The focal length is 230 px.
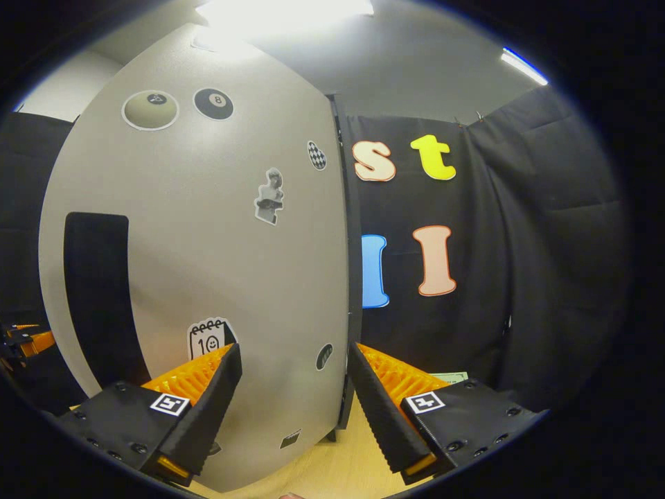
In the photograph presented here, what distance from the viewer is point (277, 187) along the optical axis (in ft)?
0.714

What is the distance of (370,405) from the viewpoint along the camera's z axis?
87 mm

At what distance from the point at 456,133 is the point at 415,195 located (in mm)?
567

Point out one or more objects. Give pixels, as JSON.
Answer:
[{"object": "tall dark handle strip", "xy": [98, 298]}]

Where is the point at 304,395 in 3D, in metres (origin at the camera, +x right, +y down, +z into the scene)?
(-0.027, 0.223, 0.236)

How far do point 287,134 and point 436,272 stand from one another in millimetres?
791

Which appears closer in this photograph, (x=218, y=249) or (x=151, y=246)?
(x=151, y=246)

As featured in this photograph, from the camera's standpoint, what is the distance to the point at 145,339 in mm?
92

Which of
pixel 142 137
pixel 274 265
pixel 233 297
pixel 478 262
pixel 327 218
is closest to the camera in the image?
pixel 142 137

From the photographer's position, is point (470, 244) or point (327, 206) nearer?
point (327, 206)

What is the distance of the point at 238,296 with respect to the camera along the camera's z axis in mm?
167

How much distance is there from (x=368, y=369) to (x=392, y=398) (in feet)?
0.100

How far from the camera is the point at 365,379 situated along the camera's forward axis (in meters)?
0.104

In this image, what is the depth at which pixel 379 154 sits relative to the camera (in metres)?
0.890

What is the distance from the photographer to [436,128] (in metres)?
0.911

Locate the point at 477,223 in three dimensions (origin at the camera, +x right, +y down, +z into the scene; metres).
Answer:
(0.644, -0.129, 0.811)

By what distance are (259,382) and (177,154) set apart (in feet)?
0.802

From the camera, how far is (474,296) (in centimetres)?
77.2
